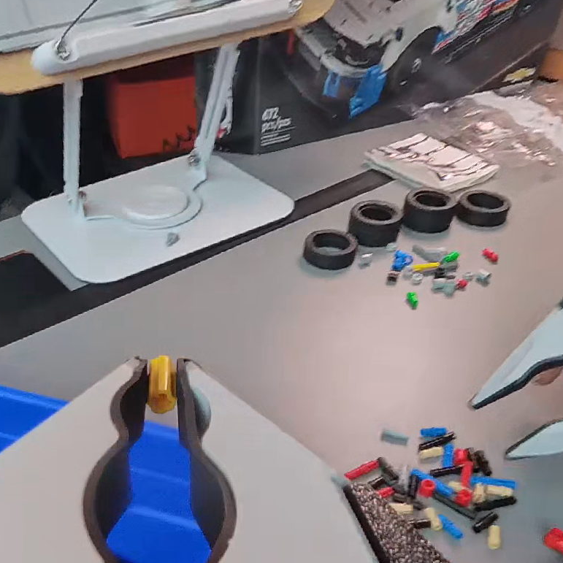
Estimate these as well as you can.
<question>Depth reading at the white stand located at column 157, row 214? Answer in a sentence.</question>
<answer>The range from the camera to the white stand located at column 157, row 214 is 0.558 m.</answer>
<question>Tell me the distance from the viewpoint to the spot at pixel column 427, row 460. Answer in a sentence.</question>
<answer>The spot at pixel column 427, row 460 lies at roughly 0.354 m from the camera.</answer>
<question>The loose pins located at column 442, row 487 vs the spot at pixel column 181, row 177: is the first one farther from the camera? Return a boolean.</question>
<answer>False</answer>
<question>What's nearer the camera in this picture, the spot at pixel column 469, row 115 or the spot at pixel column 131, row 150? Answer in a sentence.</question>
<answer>Between the spot at pixel column 469, row 115 and the spot at pixel column 131, row 150, the one more in the foreground is the spot at pixel column 469, row 115.</answer>
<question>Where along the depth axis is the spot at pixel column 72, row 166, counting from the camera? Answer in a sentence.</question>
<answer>From where the picture was taken, the spot at pixel column 72, row 166 is about 0.518 m away.</answer>
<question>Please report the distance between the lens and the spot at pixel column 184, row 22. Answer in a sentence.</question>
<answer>The spot at pixel column 184, row 22 has a depth from the camera of 0.456 m.</answer>
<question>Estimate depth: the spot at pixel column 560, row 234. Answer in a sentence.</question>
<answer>The image puts the spot at pixel column 560, row 234 at a depth of 0.586 m.</answer>
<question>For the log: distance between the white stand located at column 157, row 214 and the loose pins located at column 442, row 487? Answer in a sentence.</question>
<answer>The estimated distance from the loose pins located at column 442, row 487 to the white stand located at column 157, row 214 is 0.351 m.</answer>
